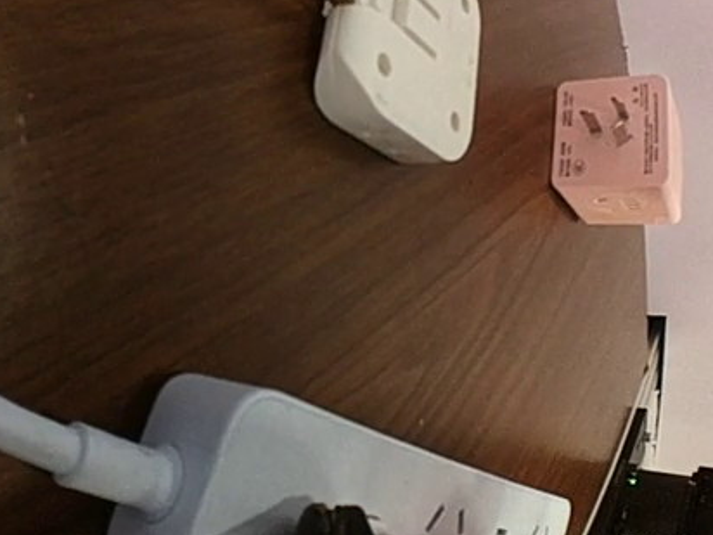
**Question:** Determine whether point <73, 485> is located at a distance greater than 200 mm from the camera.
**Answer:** No.

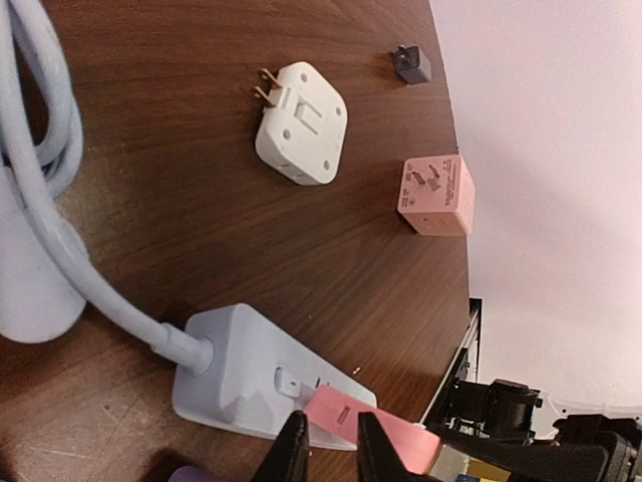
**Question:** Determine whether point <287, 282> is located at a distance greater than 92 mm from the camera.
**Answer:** Yes.

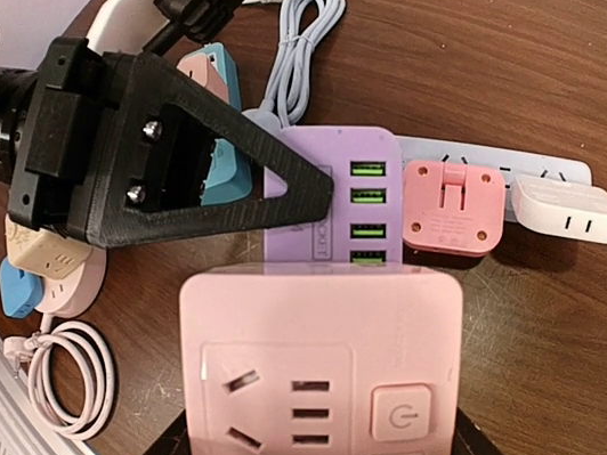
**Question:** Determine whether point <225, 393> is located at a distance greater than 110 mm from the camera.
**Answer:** No.

